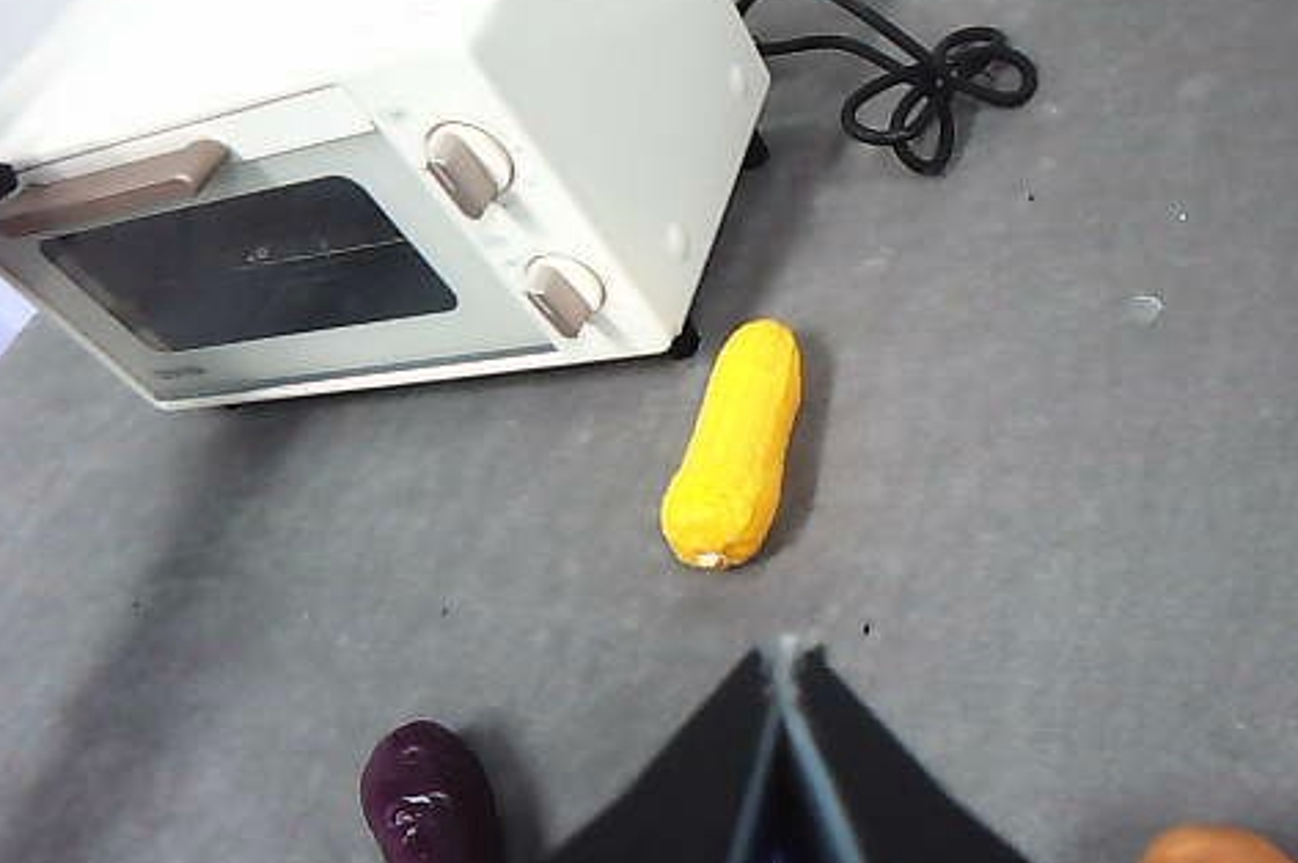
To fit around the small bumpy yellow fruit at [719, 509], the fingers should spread 4.1 centimetres.
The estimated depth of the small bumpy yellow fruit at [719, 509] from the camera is 49.7 centimetres.
